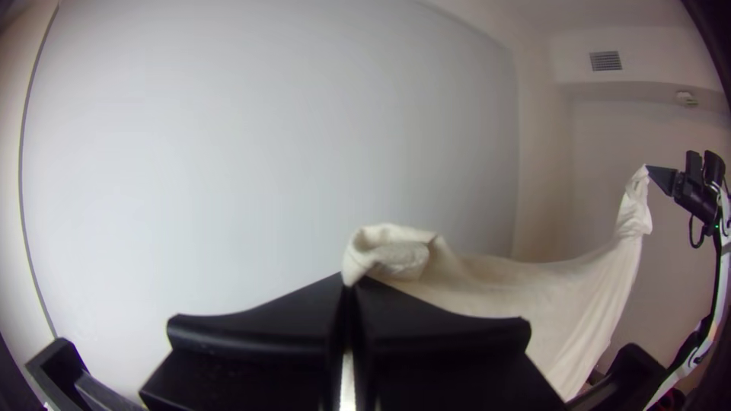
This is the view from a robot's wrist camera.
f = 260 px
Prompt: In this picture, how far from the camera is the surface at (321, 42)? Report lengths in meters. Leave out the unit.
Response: 0.583

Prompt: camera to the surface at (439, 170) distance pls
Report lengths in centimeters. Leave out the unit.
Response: 79.5

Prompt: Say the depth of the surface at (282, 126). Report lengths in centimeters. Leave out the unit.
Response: 58.6

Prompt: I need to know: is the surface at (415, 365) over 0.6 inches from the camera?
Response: Yes.

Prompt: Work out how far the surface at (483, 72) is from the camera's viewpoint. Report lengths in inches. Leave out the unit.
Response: 32.8

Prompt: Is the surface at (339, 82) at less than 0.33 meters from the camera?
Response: No.

